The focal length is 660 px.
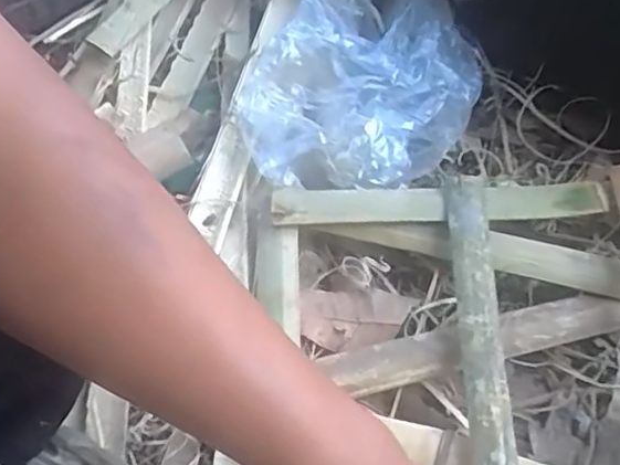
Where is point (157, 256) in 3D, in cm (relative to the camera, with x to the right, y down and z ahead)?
(-5.7, 0.9, 24.6)

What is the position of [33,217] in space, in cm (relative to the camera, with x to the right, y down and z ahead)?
(-9.5, -0.5, 22.9)

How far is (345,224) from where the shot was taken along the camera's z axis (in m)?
0.47

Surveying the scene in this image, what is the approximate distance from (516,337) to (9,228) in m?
0.31

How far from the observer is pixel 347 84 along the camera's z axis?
0.51m

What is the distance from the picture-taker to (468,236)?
43.6 centimetres

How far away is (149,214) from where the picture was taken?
9.77 inches

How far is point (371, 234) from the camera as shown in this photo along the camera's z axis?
0.46m

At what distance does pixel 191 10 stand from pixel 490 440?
0.48 meters

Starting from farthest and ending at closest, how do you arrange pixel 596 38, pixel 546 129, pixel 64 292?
pixel 546 129 > pixel 596 38 > pixel 64 292

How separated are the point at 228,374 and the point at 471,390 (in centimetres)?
18.4

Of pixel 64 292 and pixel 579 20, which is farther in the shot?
pixel 579 20

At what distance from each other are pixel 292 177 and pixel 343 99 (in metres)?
0.08

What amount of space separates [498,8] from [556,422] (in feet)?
1.04

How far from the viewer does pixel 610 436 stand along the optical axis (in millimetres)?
403

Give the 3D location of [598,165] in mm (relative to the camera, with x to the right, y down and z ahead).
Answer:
(222, -52, 510)

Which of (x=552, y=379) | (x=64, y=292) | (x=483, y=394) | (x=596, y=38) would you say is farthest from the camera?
(x=596, y=38)

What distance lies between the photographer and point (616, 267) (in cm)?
44.2

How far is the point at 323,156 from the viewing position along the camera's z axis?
18.78 inches

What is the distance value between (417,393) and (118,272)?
249 millimetres

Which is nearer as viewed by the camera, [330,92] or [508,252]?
[508,252]

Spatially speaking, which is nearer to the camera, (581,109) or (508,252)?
(508,252)

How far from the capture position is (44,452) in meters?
0.32
